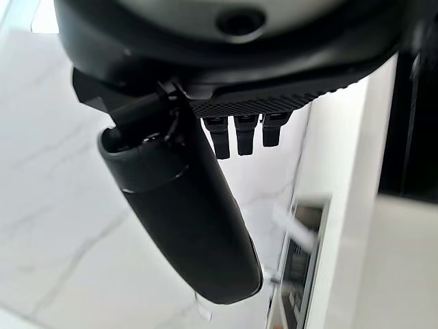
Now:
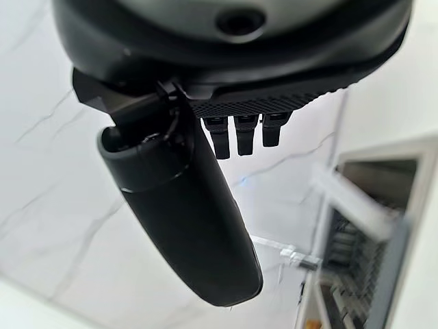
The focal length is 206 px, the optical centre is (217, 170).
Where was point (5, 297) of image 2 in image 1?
out of view
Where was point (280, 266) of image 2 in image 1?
hidden
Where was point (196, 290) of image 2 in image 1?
on the gripper
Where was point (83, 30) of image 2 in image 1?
on the gripper
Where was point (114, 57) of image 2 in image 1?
on the gripper
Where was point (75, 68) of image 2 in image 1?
on the gripper
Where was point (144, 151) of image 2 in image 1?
on the gripper
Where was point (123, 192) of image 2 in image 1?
on the gripper
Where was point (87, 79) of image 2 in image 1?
on the gripper
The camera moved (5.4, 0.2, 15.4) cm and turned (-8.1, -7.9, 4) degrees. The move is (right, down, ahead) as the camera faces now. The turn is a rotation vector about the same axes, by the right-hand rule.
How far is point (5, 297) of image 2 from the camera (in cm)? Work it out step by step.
In image 1: out of view, so can't triangulate
Estimated depth ≈ 78.9 cm
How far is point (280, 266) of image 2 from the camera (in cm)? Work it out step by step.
In image 1: hidden, so can't triangulate
Estimated depth ≈ 69.6 cm
